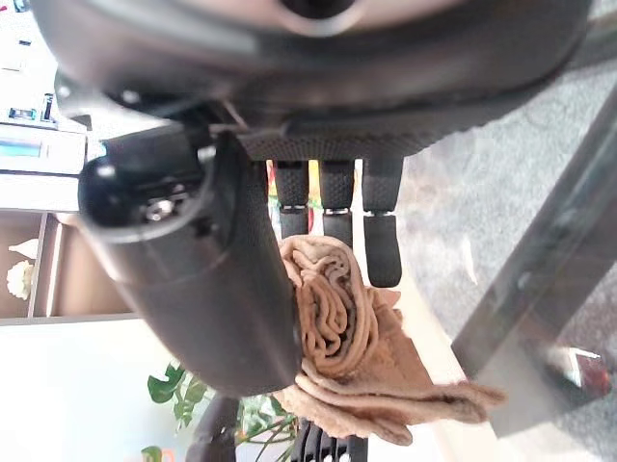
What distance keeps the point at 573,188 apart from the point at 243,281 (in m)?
0.237

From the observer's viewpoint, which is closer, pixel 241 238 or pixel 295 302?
pixel 241 238

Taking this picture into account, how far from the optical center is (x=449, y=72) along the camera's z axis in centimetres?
5.0

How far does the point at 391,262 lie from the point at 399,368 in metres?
0.042

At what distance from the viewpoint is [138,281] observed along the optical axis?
0.063 meters

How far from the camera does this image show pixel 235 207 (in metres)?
0.064

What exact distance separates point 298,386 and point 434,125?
3.80 inches

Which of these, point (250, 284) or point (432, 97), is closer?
point (432, 97)

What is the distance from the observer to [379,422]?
0.350 ft

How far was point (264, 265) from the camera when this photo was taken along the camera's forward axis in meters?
0.078

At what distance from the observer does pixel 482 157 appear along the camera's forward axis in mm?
274

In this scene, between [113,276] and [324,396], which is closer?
[113,276]

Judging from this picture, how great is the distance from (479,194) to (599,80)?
0.111 metres

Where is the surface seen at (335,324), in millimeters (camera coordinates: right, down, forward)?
(10, 30, 102)

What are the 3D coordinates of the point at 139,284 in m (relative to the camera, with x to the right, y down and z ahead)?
(-0.037, 0.010, 0.064)

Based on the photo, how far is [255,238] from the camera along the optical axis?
0.072 metres

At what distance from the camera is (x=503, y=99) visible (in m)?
0.055

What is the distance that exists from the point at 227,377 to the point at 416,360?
0.239ft

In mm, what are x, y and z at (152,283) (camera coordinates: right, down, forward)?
(-33, 9, 63)

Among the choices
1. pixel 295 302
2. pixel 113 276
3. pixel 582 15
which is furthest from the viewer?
pixel 295 302

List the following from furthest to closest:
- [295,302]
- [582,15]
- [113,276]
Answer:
[295,302], [113,276], [582,15]

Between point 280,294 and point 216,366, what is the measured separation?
0.029m

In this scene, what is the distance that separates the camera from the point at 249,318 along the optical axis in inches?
3.14
